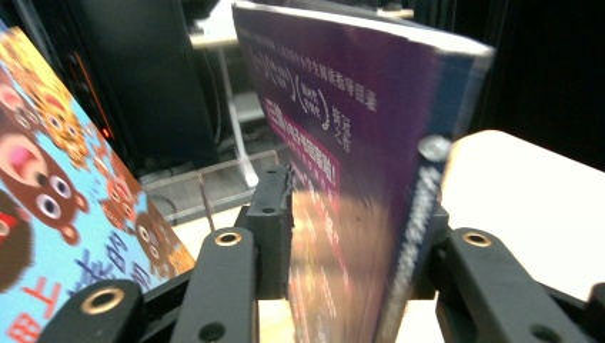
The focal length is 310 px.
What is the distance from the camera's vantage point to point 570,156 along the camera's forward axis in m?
1.228

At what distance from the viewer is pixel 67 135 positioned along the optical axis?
0.599 ft

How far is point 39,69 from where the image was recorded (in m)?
0.184

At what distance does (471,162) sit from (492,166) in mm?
31

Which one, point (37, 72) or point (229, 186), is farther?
point (229, 186)

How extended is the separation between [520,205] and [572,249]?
79mm

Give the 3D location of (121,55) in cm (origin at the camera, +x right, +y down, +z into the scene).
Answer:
(-86.5, -55.9, 146.5)

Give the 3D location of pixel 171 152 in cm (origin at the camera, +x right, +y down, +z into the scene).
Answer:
(-72.2, -11.1, 169.6)

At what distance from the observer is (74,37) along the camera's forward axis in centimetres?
144.4

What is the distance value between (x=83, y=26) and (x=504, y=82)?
191.9 centimetres

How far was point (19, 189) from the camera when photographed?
0.128m

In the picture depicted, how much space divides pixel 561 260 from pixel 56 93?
1.537 ft

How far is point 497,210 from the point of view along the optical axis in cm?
39.6

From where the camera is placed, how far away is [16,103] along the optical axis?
150mm

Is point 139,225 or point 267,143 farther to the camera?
point 267,143

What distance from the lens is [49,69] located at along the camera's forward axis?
19.6 centimetres

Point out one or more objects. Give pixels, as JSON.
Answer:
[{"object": "purple book", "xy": [357, 177]}]

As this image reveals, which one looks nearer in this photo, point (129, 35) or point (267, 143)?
point (129, 35)
